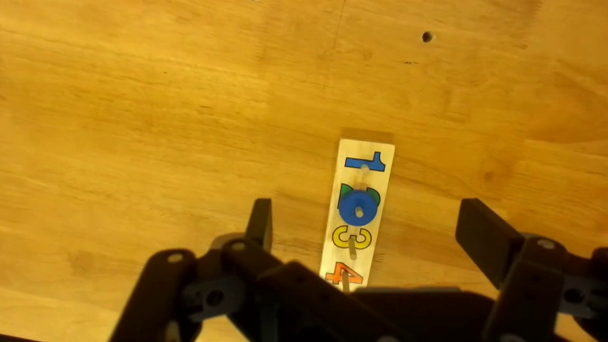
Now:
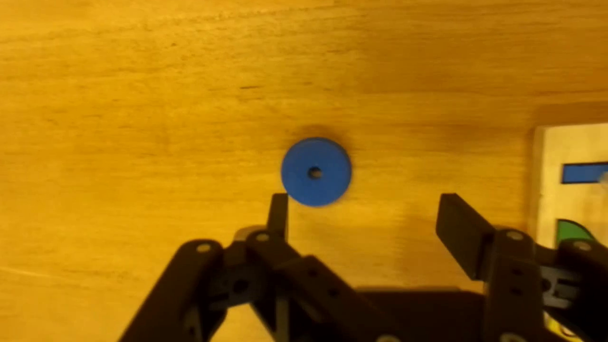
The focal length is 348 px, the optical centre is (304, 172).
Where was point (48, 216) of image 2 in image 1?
[63, 152]
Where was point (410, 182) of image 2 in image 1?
[281, 174]
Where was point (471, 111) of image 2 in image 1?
[316, 146]
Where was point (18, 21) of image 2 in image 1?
[65, 31]
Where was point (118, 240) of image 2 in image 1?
[109, 174]
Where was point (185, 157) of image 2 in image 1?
[161, 136]
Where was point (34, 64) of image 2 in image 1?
[72, 60]
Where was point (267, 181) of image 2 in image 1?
[206, 158]
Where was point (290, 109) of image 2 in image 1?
[226, 124]
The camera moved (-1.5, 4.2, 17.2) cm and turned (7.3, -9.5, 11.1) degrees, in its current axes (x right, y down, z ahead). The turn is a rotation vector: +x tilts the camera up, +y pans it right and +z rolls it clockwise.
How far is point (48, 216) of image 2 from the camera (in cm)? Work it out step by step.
Same point in image 1: (63, 152)
Lens distortion: small
Corrected for the turn = (63, 152) rotated by (-7.3, 9.5, -11.1) degrees = (143, 234)
Disparity in x = 143 − 48 = 95 px
Pixels from centre = 143 − 304 = -161 px
Depth = (focal length × move right − pixels from centre × move ahead) / disparity = (348 × (-1.5) − (-161) × 17.2) / 95 = (-522 − (-2769.2)) / 95 = 2247.2 / 95 = 23.7 cm
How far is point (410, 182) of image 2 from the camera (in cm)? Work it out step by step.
Same point in image 1: (281, 174)
Lens distortion: small
Corrected for the turn = (281, 174) rotated by (-7.3, 9.5, -11.1) degrees = (344, 217)
Disparity in x = 344 − 410 = -66 px
Pixels from centre = 344 − 304 = 40 px
Depth = (focal length × move right − pixels from centre × move ahead) / disparity = (348 × (-1.5) − 40 × 17.2) / (-66) = (-522 − 688) / (-66) = -1210 / (-66) = 18.3 cm
